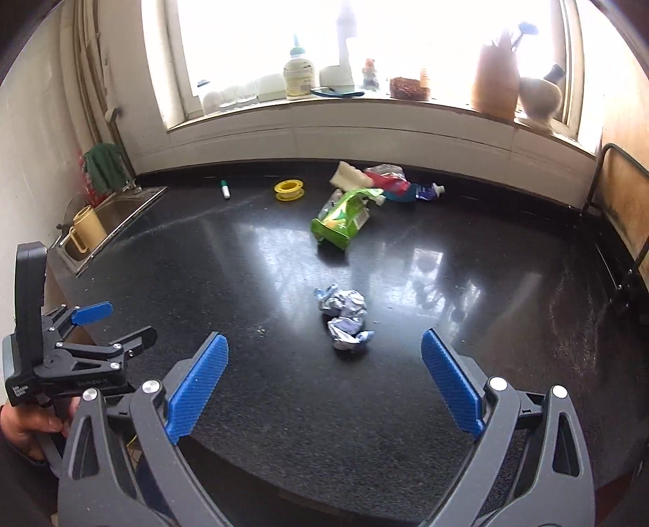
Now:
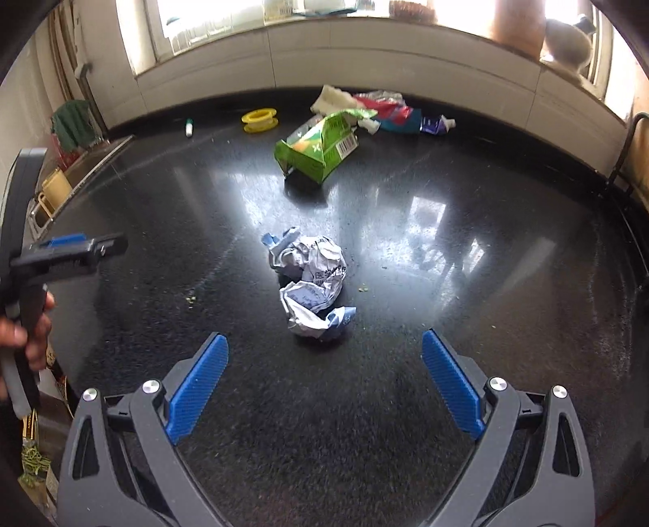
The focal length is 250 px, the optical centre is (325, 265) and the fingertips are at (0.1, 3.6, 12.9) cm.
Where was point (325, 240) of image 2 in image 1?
[354, 293]
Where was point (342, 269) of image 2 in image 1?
[364, 309]
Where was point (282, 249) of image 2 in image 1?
[328, 298]
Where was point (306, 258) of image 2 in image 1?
[343, 303]
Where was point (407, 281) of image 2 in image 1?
[412, 318]
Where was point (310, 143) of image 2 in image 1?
[337, 222]
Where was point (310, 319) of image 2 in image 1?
[347, 338]
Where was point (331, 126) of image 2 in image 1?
[350, 205]
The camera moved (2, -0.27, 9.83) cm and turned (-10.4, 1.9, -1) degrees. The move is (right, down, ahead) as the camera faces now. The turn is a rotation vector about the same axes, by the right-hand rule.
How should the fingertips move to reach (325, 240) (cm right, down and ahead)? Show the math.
Match in image 1: (354, 293)
Lens distortion: small
With the camera's turn undone = (354, 293) rotated by (10.4, -1.9, 1) degrees = (345, 248)
Parallax in x = 345 - 325 = 20 px
Pixels from centre = 345 - 325 = 20 px
Depth = (focal length × move right - pixels from centre × move ahead) / parallax = (250 × 2 - 20 × 9.83) / 20 = (500 - 196.6) / 20 = 303.4 / 20 = 15.2 cm
Right of the camera = (x - centre x) × depth / focal length = (325 - 325) × 15.2 / 250 = 0.0 cm
Down from the camera = (y - centre y) × depth / focal length = (240 - 265) × 15.2 / 250 = -1.5 cm
From the fingertips = (right, down, depth) - fingertips = (0.0, -1.5, 15.2) - (0.1, 3.6, 12.9) = (-0.1, -5.1, 2.3) cm
Is that point where the fingertips would close? no
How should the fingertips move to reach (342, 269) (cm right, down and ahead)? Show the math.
Match in image 1: (364, 309)
Lens distortion: small
With the camera's turn undone = (364, 309) rotated by (10.4, -1.9, 1) degrees = (355, 264)
Parallax in x = 355 - 342 = 13 px
Pixels from centre = 355 - 325 = 30 px
Depth = (focal length × move right - pixels from centre × move ahead) / parallax = (250 × 2 - 30 × 9.83) / 13 = (500 - 294.9) / 13 = 205.1 / 13 = 15.8 cm
Right of the camera = (x - centre x) × depth / focal length = (342 - 325) × 15.8 / 250 = 1.1 cm
Down from the camera = (y - centre y) × depth / focal length = (269 - 265) × 15.8 / 250 = 0.3 cm
From the fingertips = (right, down, depth) - fingertips = (1.1, 0.3, 15.8) - (0.1, 3.6, 12.9) = (1.0, -3.3, 2.9) cm
Is that point where the fingertips would close? no
